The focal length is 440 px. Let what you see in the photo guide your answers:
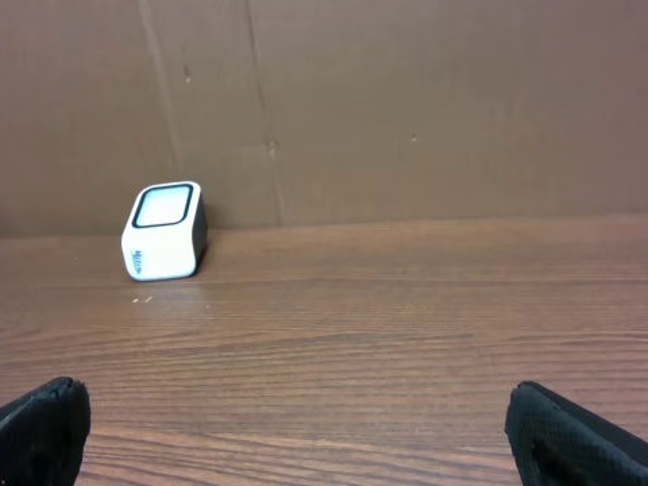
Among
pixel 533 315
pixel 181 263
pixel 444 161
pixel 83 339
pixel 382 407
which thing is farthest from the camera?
pixel 444 161

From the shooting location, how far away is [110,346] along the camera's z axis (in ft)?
1.404

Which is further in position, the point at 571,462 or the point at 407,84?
the point at 407,84

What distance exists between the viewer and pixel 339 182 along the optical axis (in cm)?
61.5

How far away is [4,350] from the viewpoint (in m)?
0.437

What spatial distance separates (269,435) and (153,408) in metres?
0.104

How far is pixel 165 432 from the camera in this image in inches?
12.81

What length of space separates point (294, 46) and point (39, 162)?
1.501 ft

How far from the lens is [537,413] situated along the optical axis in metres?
0.086

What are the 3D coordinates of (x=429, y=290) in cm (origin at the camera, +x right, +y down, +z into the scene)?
(11.0, 5.0, 46.6)

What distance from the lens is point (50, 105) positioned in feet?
2.060

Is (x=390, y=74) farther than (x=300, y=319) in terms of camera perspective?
Yes

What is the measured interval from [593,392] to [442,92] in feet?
1.206

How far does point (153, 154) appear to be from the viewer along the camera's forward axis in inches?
25.13

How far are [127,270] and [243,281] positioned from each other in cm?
17.9

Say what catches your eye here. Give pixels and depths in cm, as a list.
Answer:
- scanner (165, 231): 52.0 cm

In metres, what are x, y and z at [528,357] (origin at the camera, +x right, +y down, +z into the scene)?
(0.166, 0.093, 0.364)

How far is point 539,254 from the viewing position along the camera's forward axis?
0.510 metres
